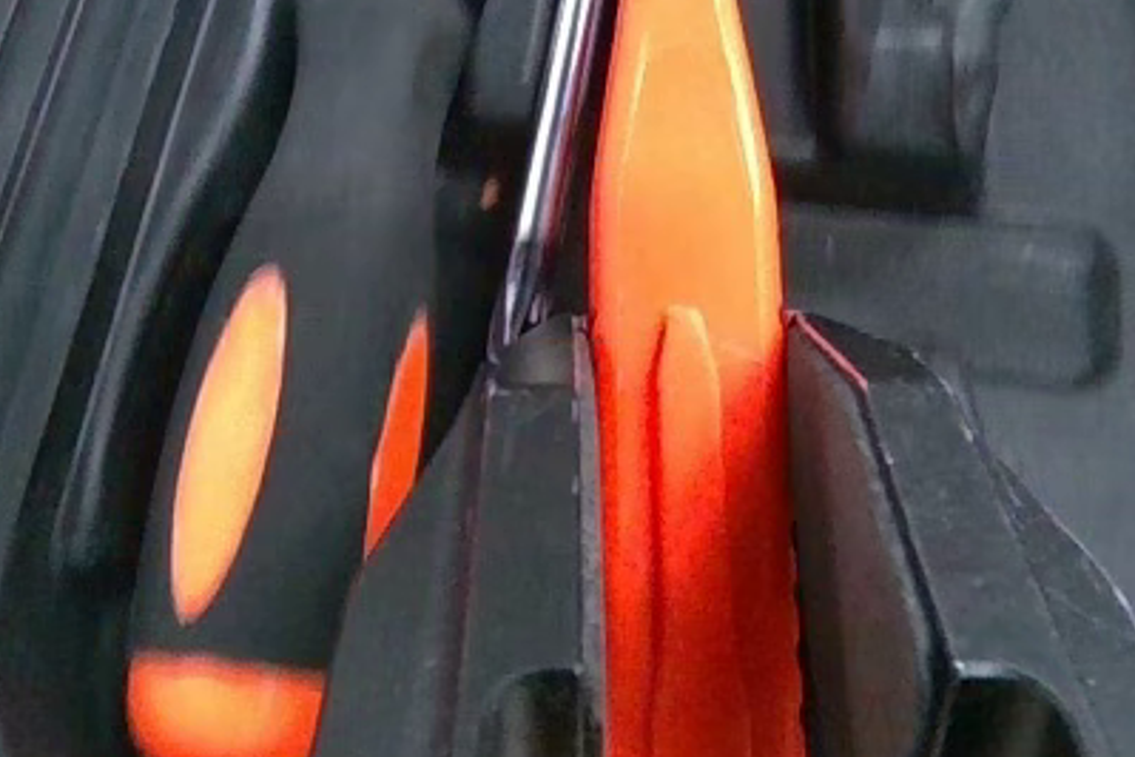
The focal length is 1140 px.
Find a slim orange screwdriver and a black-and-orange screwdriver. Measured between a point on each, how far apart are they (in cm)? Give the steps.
Slim orange screwdriver: at (686, 123), depth ≈ 9.5 cm
Black-and-orange screwdriver: at (265, 462), depth ≈ 9.8 cm
Offset in the image plane ≈ 4.6 cm
Depth offset = 9.8 - 9.5 = 0.3 cm
Distance = √(offset in the image plane² + depth offset²) = √(4.6² + 0.3²) = 4.6 cm
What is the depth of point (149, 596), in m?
0.097
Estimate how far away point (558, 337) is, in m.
0.092
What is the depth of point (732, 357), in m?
0.089
